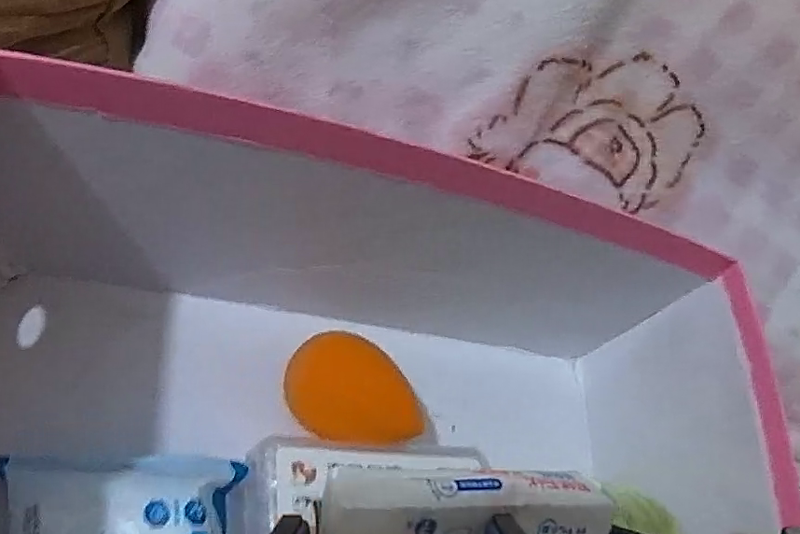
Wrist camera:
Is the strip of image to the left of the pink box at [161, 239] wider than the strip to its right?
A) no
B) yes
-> A
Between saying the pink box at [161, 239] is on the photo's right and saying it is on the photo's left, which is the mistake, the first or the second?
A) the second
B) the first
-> B
